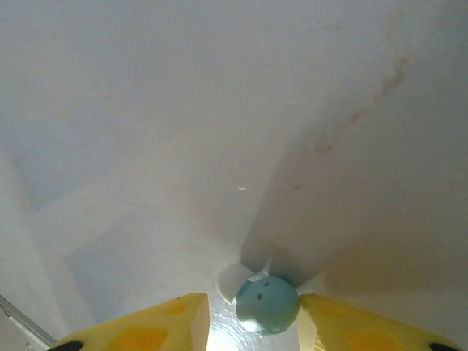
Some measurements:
- Work out where to send the fingers, relative to themselves, to reach the loose blue earbud.
- right by 0.4 cm, up by 0.7 cm, back by 0.6 cm
